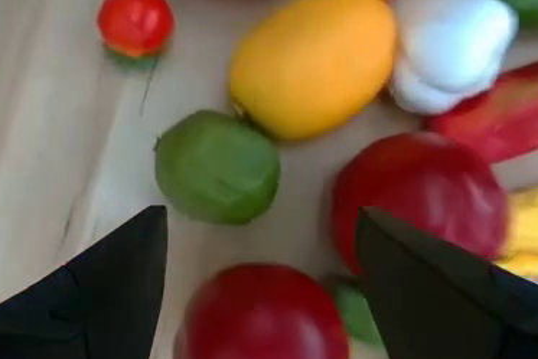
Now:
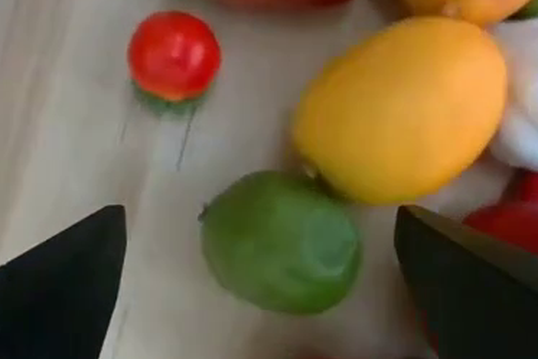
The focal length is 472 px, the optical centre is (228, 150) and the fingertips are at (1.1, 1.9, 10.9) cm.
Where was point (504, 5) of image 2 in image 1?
out of view
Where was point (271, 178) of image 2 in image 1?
[208, 114]
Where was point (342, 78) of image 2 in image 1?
[261, 35]
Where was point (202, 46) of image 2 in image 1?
[157, 13]
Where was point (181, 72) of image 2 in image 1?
[139, 33]
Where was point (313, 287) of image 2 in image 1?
[238, 196]
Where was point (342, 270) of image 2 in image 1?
[261, 182]
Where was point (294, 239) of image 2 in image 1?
[223, 159]
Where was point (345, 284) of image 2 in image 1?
[266, 195]
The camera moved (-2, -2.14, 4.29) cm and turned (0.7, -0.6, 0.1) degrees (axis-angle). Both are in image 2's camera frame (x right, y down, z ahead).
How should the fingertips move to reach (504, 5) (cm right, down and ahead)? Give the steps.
In image 1: out of view, so can't triangulate
Depth ≈ 15.8 cm
Right of the camera = (x − centre x) × depth / focal length = (504 − 228) × 15.8 / 472 = 9.2 cm
Down from the camera = (y − centre y) × depth / focal length = (5 − 150) × 15.8 / 472 = -4.9 cm
Offset = (right, down, depth) − fingertips = (9.2, -4.9, 15.8) − (1.1, 1.9, 10.9) = (8.1, -6.8, 4.9) cm
Would closing now pinch that exact spot? no
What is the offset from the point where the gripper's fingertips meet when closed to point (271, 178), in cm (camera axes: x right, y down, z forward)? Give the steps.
In image 1: (208, 114)
Lens distortion: small
Corrected for the turn = (208, 114) rotated by (-0.7, 0.6, -0.1) degrees = (213, 120)
Disparity in x = 213 − 271 = -58 px
Pixels from centre = 213 − 228 = -15 px
Depth = (focal length × move right − pixels from centre × move ahead) / disparity = (472 × (-2) − (-15) × 4.29) / (-58) = (-944 − (-64.35)) / (-58) = -879.65 / (-58) = 15.2 cm
Right of the camera = (x − centre x) × depth / focal length = (271 − 228) × 15.2 / 472 = 1.4 cm
Down from the camera = (y − centre y) × depth / focal length = (178 − 150) × 15.2 / 472 = 0.9 cm
Offset = (right, down, depth) − fingertips = (1.4, 0.9, 15.2) − (1.1, 1.9, 10.9) = (0.3, -1.0, 4.3) cm
Would closing now pinch that exact spot? no
